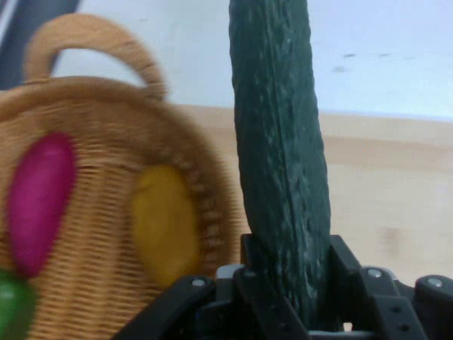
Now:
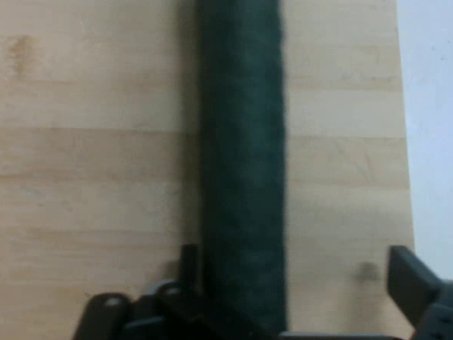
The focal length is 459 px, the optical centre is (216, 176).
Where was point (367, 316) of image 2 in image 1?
out of view
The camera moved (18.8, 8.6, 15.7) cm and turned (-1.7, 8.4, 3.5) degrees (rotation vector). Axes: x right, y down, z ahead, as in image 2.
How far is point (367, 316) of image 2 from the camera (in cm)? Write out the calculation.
In image 1: out of view, so can't triangulate
Depth by eye: about 18.8 cm
